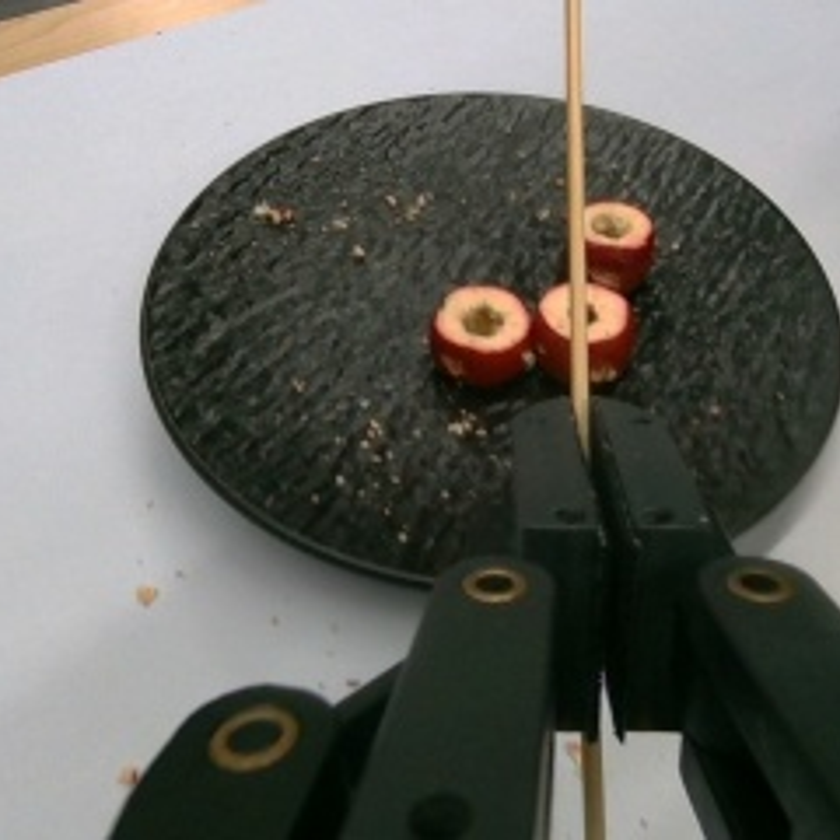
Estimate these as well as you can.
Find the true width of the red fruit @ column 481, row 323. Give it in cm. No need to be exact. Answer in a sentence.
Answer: I'd estimate 3 cm.
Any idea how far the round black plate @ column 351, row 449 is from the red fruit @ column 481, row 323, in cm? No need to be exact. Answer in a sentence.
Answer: I'd say 5 cm.
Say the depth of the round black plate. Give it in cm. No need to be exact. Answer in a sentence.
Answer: That's 20 cm.
